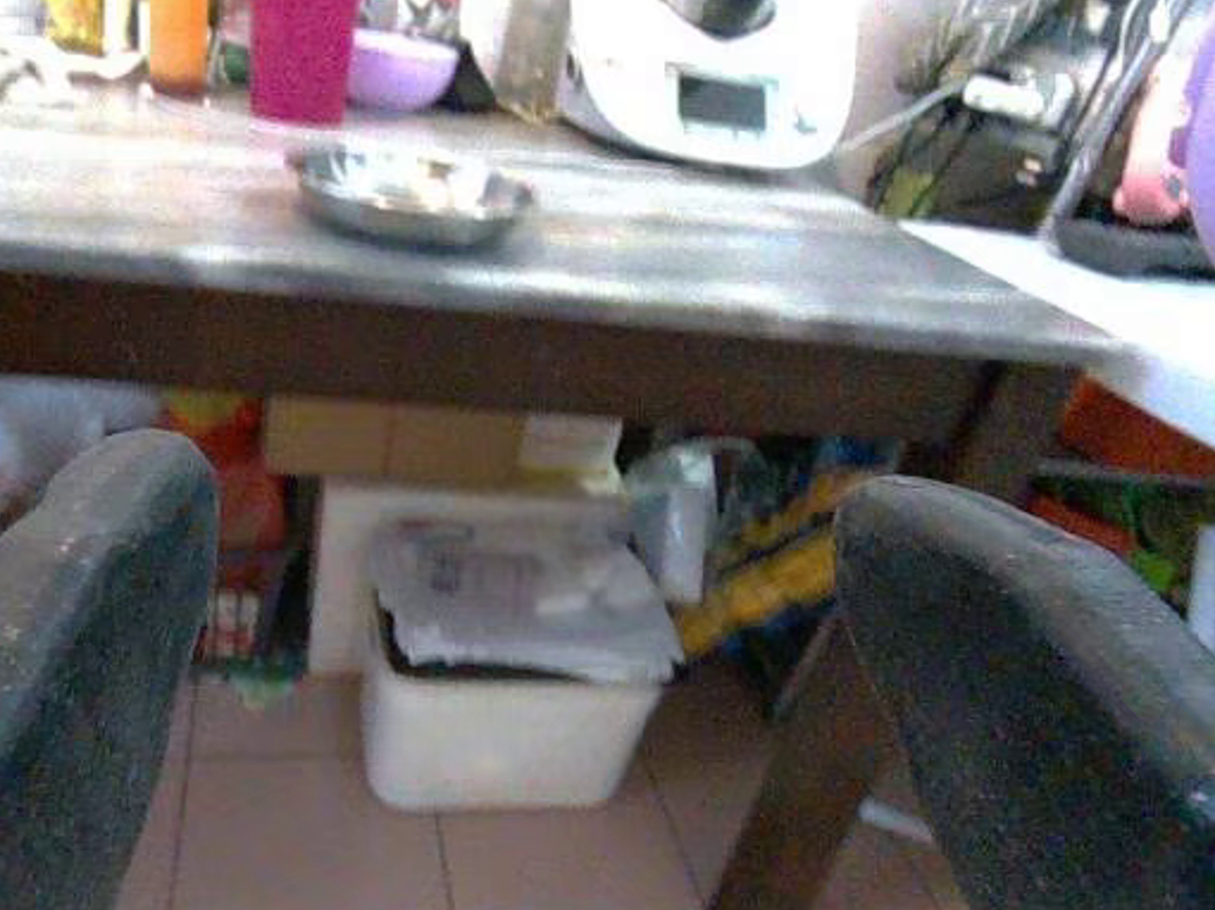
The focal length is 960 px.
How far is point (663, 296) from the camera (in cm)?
53.9
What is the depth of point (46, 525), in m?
0.076
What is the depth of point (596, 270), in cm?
56.3
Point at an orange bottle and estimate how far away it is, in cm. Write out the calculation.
Location: (182, 1)
Endpoints: (148, 3), (208, 3)
Apparent span = 208 - 148 = 60 px
True span ~ 4.9 cm
Depth = focal length * true span / apparent span = 960 * 4.9 / 60 = 78.4 cm
